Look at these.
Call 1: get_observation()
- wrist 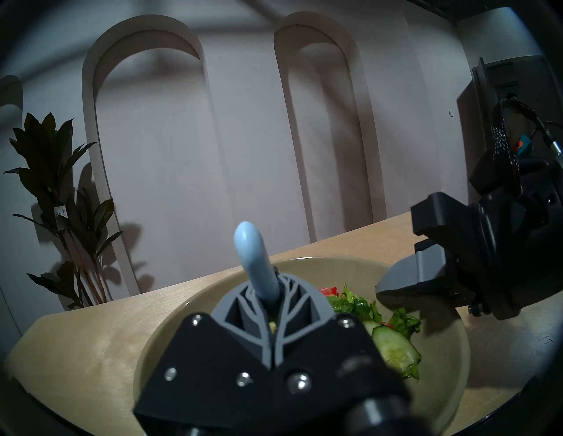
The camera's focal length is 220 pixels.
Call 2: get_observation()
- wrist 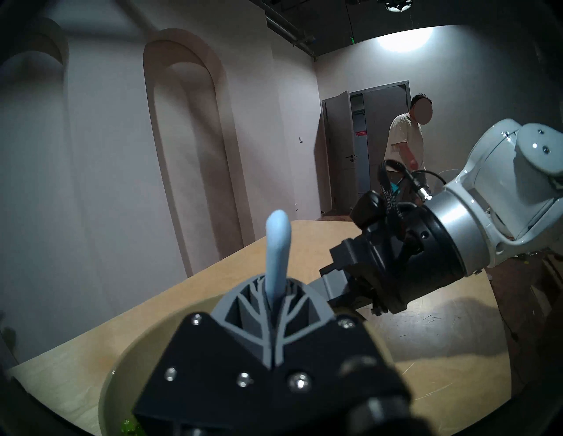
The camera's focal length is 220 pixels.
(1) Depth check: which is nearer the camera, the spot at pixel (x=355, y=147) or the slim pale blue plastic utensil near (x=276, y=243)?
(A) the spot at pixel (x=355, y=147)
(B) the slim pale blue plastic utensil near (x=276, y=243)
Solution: B
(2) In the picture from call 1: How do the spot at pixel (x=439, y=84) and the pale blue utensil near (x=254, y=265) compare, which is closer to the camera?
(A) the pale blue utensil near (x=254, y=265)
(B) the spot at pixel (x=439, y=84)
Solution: A
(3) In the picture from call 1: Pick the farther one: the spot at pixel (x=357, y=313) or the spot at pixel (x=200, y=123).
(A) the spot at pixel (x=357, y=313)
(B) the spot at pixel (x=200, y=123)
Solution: B
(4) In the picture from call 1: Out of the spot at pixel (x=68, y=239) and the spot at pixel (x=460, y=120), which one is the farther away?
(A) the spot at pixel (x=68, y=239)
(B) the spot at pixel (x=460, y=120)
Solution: B
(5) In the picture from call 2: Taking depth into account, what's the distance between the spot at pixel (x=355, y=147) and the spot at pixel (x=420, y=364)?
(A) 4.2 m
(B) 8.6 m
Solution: A
